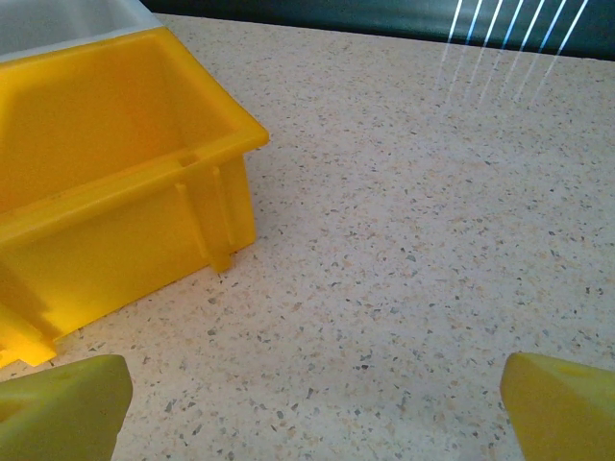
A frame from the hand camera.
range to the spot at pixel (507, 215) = 23 cm
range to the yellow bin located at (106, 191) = 13 cm
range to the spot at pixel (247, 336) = 18 cm
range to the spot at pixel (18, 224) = 12 cm
